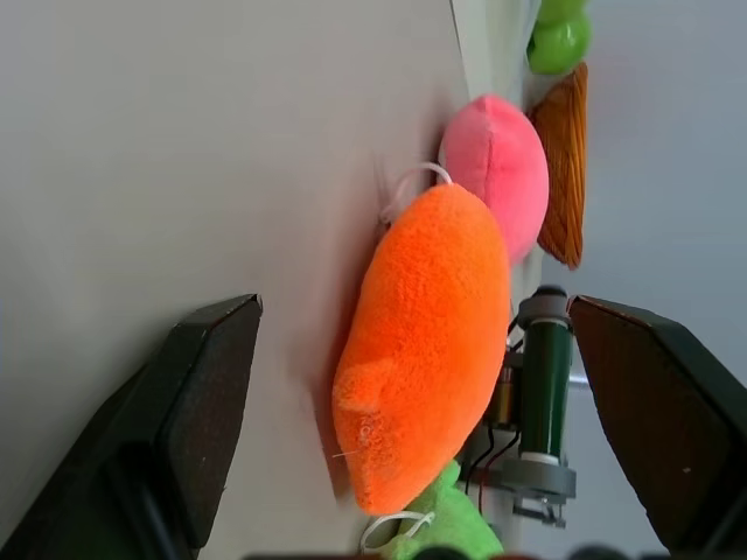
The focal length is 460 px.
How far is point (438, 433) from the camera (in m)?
0.136
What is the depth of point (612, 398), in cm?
8.5
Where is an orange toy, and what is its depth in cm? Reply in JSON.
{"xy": [421, 358], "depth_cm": 13.1}
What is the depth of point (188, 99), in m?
0.087
